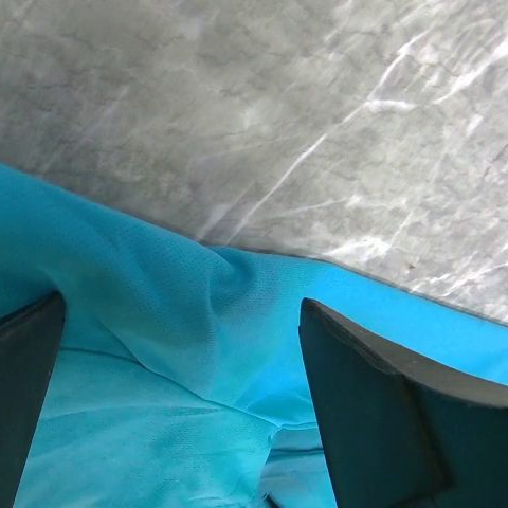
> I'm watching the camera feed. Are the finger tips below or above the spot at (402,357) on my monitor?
In the 2D image, the finger tips are above the spot at (402,357).
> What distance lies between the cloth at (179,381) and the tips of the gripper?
5.0 centimeters away.
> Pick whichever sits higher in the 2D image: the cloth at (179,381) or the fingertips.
The fingertips are higher in the 2D image.
